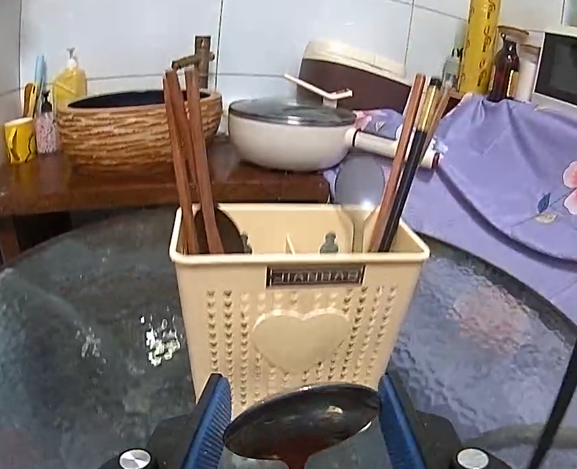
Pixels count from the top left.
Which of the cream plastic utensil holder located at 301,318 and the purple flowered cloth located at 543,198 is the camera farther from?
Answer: Of the two, the cream plastic utensil holder located at 301,318 and the purple flowered cloth located at 543,198, the farther is the purple flowered cloth.
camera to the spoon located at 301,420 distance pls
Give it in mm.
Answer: The depth at the spoon located at 301,420 is 105 mm.
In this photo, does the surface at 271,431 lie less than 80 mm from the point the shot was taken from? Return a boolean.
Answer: false
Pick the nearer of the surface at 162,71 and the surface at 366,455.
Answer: For the surface at 162,71 versus the surface at 366,455, closer to the camera is the surface at 366,455.
